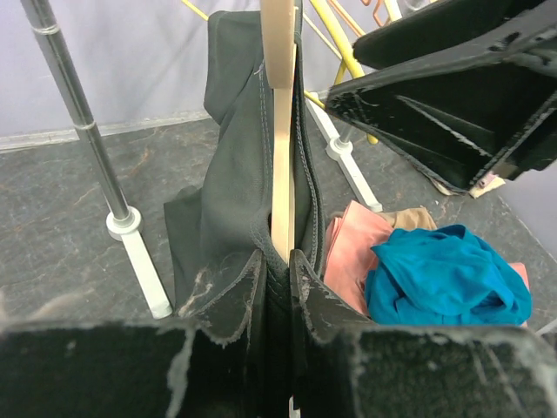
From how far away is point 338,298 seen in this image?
0.299ft

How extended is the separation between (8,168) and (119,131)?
20.6 centimetres

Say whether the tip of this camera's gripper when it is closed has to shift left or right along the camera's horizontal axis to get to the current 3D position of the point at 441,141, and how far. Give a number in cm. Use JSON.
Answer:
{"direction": "right", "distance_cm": 7.5}

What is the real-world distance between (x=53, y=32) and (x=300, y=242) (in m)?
0.302

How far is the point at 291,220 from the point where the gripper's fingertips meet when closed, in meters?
0.017

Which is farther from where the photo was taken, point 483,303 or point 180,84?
point 180,84

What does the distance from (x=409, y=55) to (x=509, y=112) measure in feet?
0.252

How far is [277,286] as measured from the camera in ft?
0.400

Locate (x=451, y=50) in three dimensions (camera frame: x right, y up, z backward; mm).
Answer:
(66, 62, -133)

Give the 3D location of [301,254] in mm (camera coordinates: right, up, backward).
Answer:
(7, -18, -131)

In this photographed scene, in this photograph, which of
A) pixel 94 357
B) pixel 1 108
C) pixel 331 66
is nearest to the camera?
pixel 94 357

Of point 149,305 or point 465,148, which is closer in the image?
point 465,148

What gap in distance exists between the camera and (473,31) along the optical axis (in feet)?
0.563

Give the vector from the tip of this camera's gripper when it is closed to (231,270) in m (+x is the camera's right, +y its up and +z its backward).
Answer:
(-0.022, -0.010, -0.010)

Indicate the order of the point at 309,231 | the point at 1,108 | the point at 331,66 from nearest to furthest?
the point at 309,231
the point at 1,108
the point at 331,66

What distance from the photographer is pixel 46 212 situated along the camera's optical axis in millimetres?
587

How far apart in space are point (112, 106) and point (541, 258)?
986mm

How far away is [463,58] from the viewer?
0.409ft

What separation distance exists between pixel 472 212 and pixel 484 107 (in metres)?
0.759

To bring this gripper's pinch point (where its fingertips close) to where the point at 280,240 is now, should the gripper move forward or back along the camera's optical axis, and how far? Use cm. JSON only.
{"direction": "back", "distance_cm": 2.0}

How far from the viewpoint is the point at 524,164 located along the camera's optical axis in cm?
14.6

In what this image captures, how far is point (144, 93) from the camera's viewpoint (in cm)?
67.7

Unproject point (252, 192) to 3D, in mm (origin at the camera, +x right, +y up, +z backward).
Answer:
(-15, 7, -161)

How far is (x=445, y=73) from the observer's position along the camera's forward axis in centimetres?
13.2

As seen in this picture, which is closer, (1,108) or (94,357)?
(94,357)

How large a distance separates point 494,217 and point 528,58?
81.7cm

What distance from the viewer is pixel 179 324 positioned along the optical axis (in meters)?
0.035
